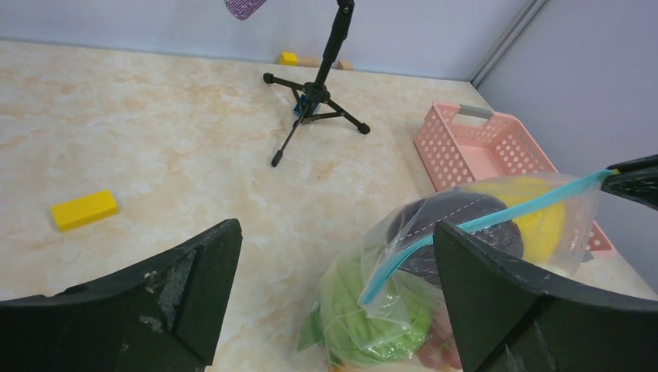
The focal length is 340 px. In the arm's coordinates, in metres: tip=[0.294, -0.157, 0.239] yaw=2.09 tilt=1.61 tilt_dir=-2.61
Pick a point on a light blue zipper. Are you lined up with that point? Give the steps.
Light blue zipper: pixel (581, 185)
Spot straight below the gripper: (251, 363)
Gap right in the picture ≈ 0.190 m
Gap up in the picture ≈ 0.078 m
Picture right, in the arm's axes = (cos(yaw), sin(yaw)) = (cos(2.09), sin(2.09)) = (-0.496, 0.868)
Picture up, in the arm's axes = (-sin(yaw), cos(yaw)) = (-0.868, -0.496)
Move = gap right × picture right + gap up × picture up = 0.190 × (-0.496, 0.868) + 0.078 × (-0.868, -0.496) = (-0.162, 0.126) m
New position = tip + move = (0.294, -0.157) + (-0.162, 0.126) = (0.132, -0.031) m
Distance to move = √((-0.162)² + 0.126²) = 0.205 m
Lined up (within 0.02 m)? 0.205 ≥ 0.02, so no
